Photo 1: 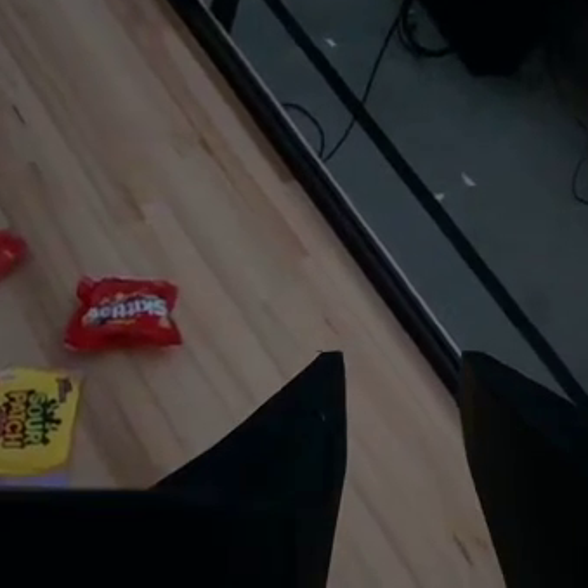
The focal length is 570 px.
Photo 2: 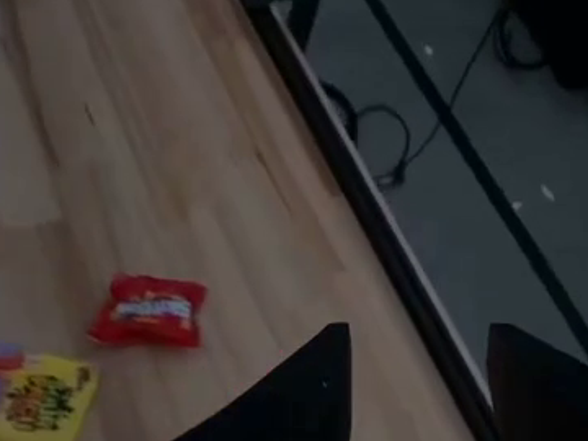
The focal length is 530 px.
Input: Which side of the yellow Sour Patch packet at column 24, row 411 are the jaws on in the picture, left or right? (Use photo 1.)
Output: Right
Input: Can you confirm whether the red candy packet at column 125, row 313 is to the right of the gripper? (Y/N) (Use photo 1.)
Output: N
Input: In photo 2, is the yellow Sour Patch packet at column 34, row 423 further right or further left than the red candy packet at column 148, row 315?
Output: Left
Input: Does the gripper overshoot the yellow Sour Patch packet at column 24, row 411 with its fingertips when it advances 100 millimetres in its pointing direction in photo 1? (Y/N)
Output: N
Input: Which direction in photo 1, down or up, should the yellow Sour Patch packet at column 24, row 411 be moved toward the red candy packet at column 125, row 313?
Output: Up
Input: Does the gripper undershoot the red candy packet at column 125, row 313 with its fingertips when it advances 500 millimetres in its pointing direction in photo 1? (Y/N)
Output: N
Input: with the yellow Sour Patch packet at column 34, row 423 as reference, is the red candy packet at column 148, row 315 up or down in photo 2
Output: Up
